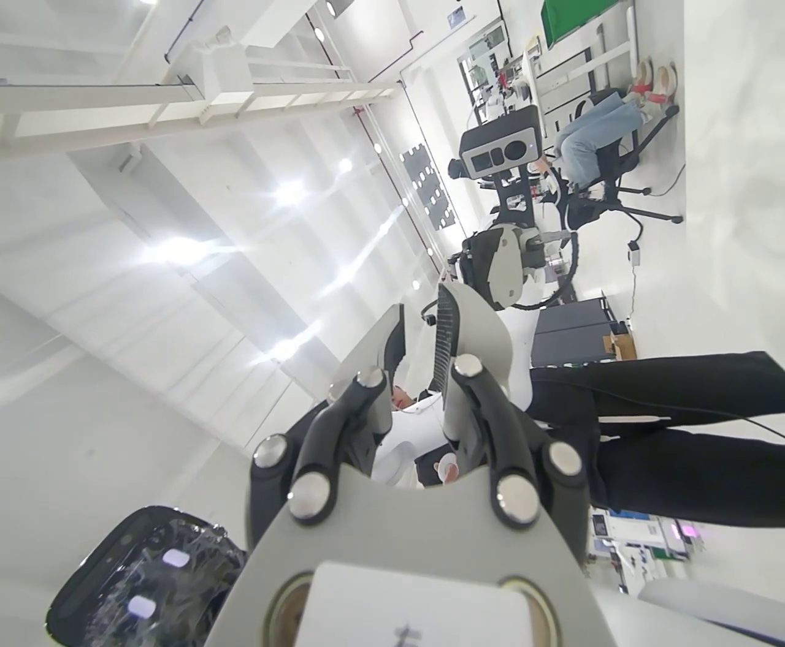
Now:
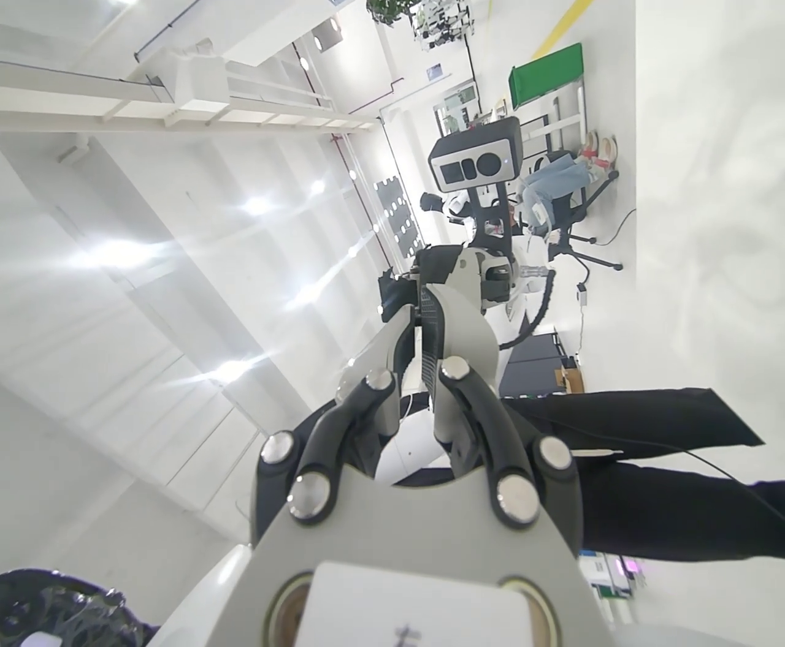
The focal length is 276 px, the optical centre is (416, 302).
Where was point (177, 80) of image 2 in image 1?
[204, 76]
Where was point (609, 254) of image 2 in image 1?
[667, 206]
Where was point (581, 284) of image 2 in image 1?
[633, 242]
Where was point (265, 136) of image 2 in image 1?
[290, 121]
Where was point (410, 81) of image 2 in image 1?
[430, 33]
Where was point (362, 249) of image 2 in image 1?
[393, 224]
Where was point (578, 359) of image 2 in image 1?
[629, 324]
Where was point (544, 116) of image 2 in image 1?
[586, 50]
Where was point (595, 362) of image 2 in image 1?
[649, 326]
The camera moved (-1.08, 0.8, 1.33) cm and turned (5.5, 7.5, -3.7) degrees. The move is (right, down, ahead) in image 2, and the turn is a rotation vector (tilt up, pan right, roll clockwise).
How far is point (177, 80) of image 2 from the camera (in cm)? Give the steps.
In image 1: (204, 76)
Lens distortion: small
With the camera's turn undone = (204, 76) rotated by (-5.5, -7.5, 3.7) degrees = (176, 81)
Parallax in x = 176 - 177 = -1 px, too small to triangulate
Depth ≈ 374.8 cm
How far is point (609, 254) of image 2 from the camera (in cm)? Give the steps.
In image 1: (667, 206)
Lens distortion: small
With the camera's turn undone = (667, 206) rotated by (-5.5, -7.5, 3.7) degrees = (607, 256)
Parallax in x = 607 - 609 = -2 px, too small to triangulate
Depth ≈ 209.9 cm
